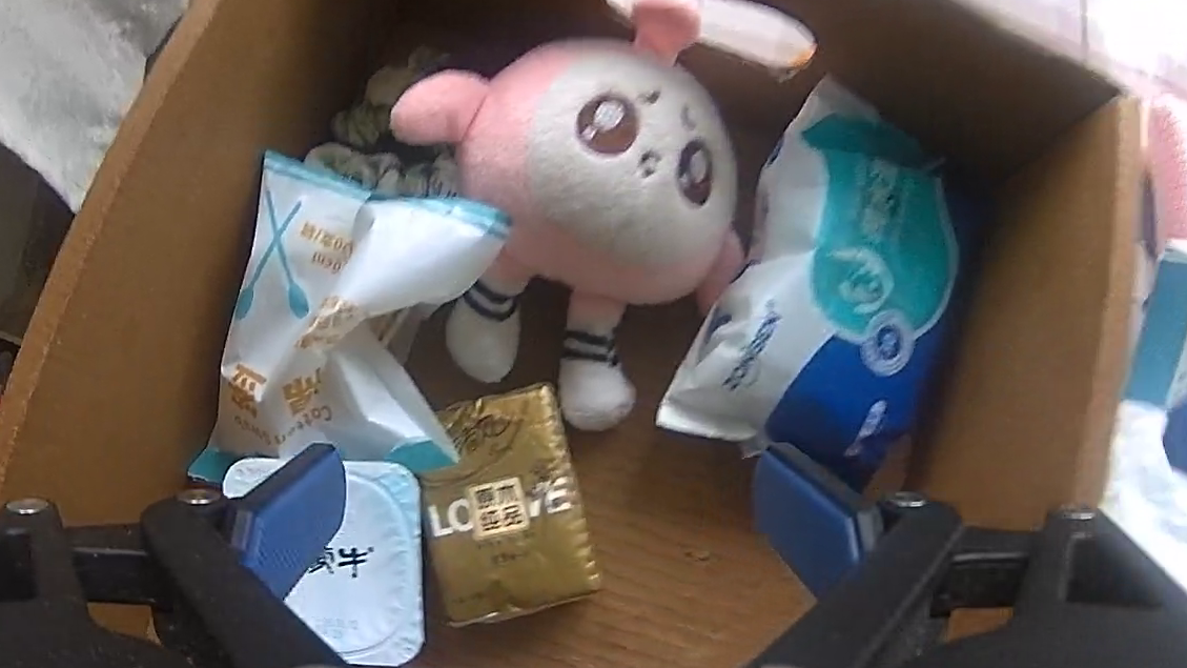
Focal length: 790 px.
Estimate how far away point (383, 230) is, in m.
0.24
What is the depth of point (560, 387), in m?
0.27
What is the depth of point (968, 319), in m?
0.26
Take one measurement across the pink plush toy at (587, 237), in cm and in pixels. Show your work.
Actual span ~ 12.7 cm
Edge pixels: (538, 45), (632, 408)
Apparent span = sqrt((632 - 538)**2 + (408 - 45)**2) = 375 px
